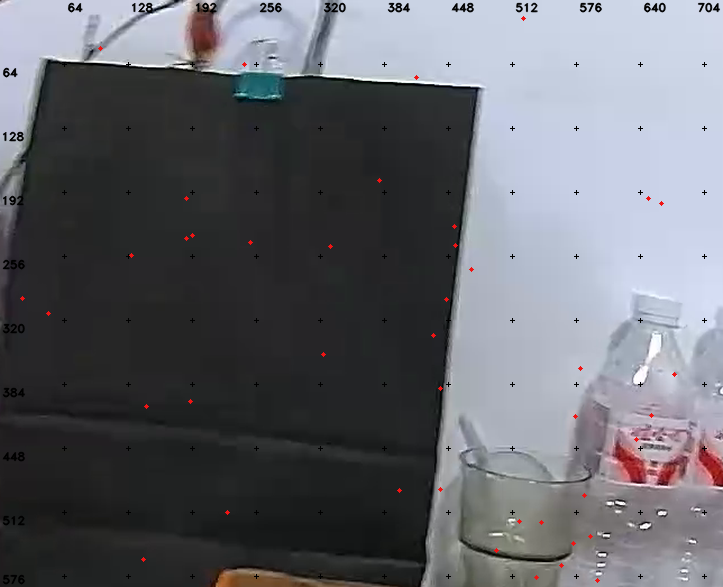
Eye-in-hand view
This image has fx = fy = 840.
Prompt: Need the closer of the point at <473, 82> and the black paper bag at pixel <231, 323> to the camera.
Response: black paper bag at pixel <231, 323>

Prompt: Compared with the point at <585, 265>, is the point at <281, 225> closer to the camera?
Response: yes

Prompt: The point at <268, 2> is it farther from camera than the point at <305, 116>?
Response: yes

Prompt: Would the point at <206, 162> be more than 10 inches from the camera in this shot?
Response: yes

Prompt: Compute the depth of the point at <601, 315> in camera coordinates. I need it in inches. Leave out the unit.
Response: 21.4

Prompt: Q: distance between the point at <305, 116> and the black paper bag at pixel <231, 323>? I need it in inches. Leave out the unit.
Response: 4.6

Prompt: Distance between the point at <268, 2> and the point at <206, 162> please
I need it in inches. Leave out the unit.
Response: 5.8

